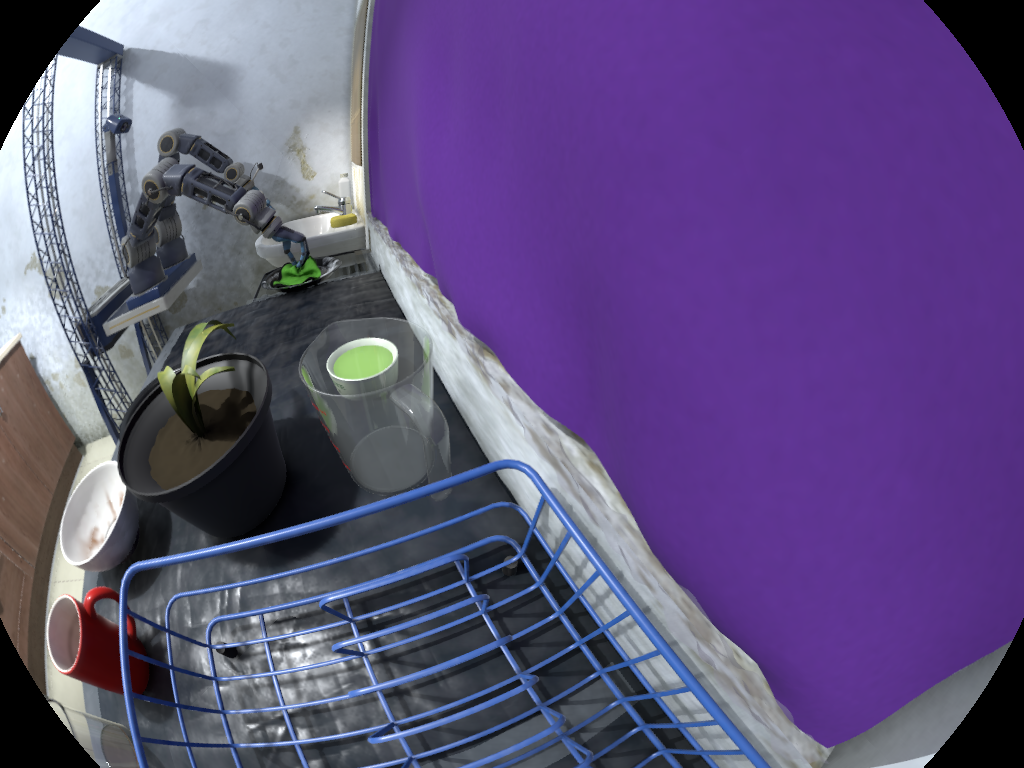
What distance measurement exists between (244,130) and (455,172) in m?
1.483

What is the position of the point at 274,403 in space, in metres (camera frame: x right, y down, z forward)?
(-0.343, 0.028, 0.406)

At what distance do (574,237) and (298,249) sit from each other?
1076mm

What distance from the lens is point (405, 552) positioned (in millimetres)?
276

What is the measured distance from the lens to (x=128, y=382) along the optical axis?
3.283ft

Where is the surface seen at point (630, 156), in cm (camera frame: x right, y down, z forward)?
(4.1, -7.9, 9.5)

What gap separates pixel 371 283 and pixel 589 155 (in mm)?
739

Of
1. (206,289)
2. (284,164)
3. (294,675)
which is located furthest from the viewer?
(206,289)

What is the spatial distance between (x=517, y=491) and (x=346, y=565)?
180 mm

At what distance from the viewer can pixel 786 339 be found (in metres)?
0.072

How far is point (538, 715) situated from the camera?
0.169 meters

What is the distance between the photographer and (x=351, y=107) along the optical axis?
93.7 cm

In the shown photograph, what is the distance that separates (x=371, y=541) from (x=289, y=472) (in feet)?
0.458

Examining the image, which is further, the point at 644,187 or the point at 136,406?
the point at 136,406

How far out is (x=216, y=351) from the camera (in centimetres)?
49.4

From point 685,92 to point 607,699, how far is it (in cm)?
35.7

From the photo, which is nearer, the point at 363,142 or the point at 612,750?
the point at 612,750

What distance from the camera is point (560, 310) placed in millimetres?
194

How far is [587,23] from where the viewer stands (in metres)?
0.083

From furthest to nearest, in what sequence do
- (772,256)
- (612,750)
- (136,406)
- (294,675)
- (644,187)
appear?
(136,406)
(294,675)
(612,750)
(644,187)
(772,256)

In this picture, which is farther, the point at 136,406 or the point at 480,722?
the point at 136,406

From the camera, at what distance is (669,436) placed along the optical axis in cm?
11.5

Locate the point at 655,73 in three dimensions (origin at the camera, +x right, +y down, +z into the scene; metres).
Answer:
(0.047, -0.101, 0.071)
